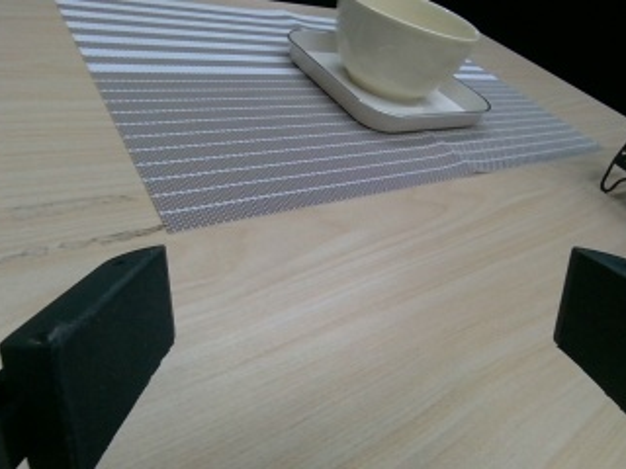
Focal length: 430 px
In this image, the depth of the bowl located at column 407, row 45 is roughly 30.7 cm.
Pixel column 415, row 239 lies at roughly 23.1 cm from the camera.
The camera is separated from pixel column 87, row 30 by 31.6 cm.
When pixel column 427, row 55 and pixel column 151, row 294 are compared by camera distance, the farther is pixel column 427, row 55.
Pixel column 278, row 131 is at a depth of 27.8 cm.
